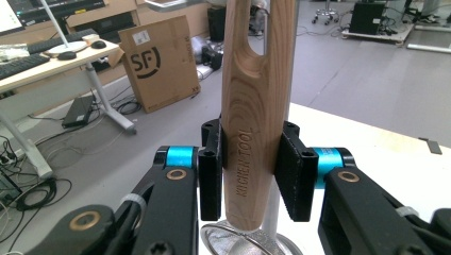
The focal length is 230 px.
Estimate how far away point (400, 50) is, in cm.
250.4
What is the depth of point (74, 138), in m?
1.711
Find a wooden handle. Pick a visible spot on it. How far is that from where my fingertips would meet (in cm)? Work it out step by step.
Where the fingertips would meet: at (246, 140), depth ≈ 11.2 cm
Wooden handle: at (257, 74), depth ≈ 8.1 cm
Ahead = object depth - fingertip depth = 8.1 - 11.2 = -3.1 cm
Right of the fingertips ≈ 0.1 cm
Down from the fingertips ≈ -2.5 cm
Total distance = √(ahead² + right² + down²) = √((-3.1)² + 0.1² + (-2.5)²) = 4.0 cm
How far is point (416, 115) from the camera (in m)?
1.616
